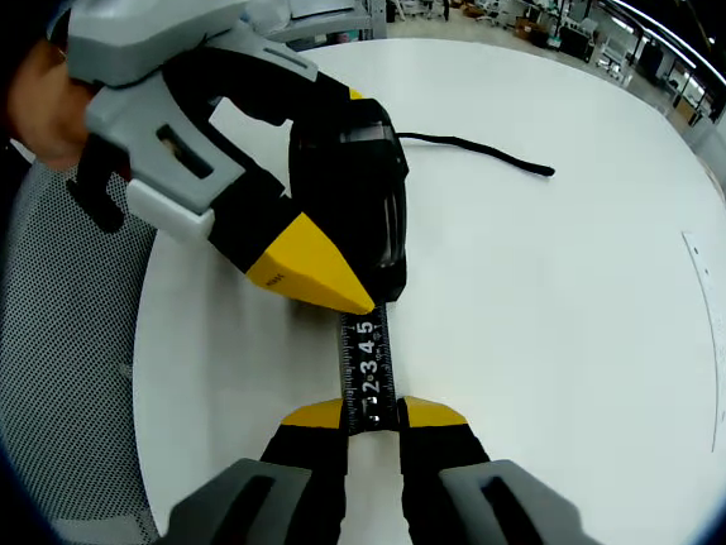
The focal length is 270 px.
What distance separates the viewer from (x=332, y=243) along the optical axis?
9.2 cm

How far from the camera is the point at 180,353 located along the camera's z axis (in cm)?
14.4

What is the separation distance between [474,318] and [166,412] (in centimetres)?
21.0

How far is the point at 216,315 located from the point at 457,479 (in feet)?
0.520

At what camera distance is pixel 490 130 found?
0.204 meters

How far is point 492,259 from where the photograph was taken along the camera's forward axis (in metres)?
0.151

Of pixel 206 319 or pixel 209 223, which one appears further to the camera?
pixel 206 319

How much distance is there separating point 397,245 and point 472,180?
4.54 inches

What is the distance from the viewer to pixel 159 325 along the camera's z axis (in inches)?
6.06

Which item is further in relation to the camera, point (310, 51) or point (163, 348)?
point (310, 51)

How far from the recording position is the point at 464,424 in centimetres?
7.6

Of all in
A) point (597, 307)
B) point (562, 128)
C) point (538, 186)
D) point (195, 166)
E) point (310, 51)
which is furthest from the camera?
point (310, 51)

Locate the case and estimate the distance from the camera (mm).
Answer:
[353, 194], 91 mm

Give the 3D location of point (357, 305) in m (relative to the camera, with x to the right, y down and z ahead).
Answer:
(-0.002, 0.012, 0.101)

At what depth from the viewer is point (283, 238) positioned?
0.266ft

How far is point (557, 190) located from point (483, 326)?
14.0 cm

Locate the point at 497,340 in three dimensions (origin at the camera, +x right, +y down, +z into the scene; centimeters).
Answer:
(7.4, 3.8, 13.1)

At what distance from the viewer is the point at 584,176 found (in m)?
0.176
